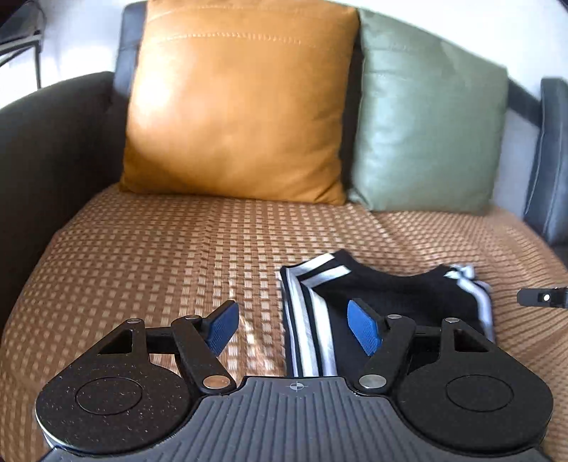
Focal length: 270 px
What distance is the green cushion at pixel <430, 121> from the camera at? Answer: Depth: 16.4 inches.
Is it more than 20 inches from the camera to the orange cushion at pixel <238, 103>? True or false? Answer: False.
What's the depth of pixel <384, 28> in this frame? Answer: 13.9 inches, roughly.
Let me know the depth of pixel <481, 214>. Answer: The depth is 22.3 inches.
